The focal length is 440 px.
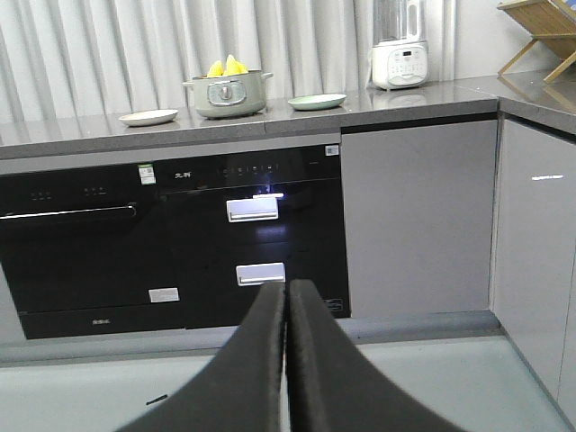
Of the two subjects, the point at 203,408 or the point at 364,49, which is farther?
the point at 364,49

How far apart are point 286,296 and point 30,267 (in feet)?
5.516

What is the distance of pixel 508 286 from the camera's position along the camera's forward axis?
1.357 meters

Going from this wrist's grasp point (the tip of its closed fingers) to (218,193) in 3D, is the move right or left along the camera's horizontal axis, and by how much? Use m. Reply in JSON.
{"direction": "left", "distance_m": 0.223}

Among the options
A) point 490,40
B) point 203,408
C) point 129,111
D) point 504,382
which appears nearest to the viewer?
point 203,408

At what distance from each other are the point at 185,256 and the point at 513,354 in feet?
3.646

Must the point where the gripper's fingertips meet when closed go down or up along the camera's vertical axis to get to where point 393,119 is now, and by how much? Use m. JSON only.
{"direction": "up", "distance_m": 0.277}

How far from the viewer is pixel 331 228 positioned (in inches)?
57.20

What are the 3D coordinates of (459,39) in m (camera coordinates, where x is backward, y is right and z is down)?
(-1.803, 0.687, -0.659)

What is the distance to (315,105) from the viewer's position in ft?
4.632

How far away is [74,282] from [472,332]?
1.392 meters

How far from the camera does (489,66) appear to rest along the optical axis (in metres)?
1.834

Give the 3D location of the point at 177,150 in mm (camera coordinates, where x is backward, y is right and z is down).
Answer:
(-1379, -340, -162)

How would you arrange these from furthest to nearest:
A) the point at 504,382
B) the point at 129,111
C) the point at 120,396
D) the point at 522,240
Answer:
the point at 129,111 → the point at 120,396 → the point at 504,382 → the point at 522,240

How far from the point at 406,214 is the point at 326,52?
0.830m

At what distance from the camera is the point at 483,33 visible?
5.881 feet

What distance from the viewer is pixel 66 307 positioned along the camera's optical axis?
1.582m

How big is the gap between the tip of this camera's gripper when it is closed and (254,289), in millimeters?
1448

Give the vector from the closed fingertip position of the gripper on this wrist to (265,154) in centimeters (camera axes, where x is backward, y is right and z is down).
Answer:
(-125.5, -7.1, -18.1)

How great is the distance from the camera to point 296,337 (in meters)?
0.092

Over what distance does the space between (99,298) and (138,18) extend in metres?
1.137

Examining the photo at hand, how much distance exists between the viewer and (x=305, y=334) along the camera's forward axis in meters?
0.088

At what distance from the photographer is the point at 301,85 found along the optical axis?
1.925 metres

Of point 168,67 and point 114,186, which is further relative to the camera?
point 168,67

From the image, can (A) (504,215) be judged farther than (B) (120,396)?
No

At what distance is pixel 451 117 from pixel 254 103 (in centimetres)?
60.8

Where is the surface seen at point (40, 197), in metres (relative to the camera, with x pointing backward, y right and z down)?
(-1.444, -0.793, -0.018)
